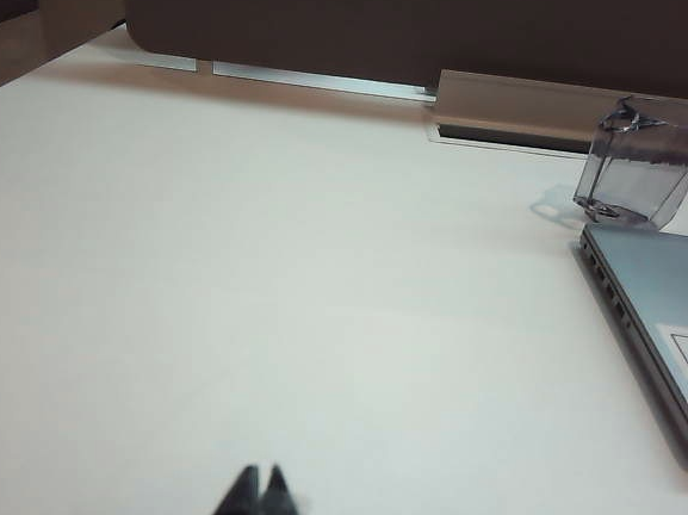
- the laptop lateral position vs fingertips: 24.0 cm right
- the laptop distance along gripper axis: 28.3 cm
